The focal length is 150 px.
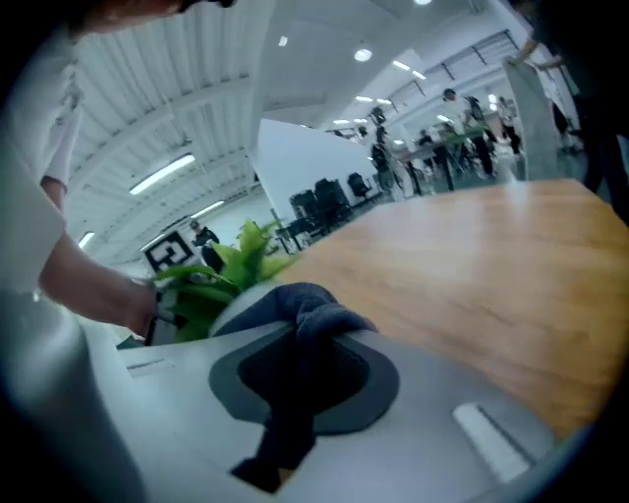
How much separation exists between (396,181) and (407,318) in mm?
2942

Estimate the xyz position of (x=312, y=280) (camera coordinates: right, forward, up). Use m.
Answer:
(0.003, 0.403, -0.090)

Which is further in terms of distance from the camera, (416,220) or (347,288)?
(416,220)

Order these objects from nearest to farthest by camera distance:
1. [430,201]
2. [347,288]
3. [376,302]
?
[376,302] < [347,288] < [430,201]

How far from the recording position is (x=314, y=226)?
1.819 m

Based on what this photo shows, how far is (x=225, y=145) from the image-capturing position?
8.291ft

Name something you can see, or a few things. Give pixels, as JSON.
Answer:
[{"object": "cloth", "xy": [301, 312]}]

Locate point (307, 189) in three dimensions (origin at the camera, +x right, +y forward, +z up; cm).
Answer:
(-10.0, 371.0, 152.9)

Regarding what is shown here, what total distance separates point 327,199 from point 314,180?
121.8cm

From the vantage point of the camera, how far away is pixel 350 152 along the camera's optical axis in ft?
15.257

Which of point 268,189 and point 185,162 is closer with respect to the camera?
point 185,162

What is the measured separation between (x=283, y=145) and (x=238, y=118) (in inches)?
62.72

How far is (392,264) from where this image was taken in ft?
0.959

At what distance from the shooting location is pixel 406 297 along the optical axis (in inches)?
7.83

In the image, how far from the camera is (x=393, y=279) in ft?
0.823

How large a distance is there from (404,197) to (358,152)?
354.1 centimetres

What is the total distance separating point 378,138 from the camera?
84.84 inches

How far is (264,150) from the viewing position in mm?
3107
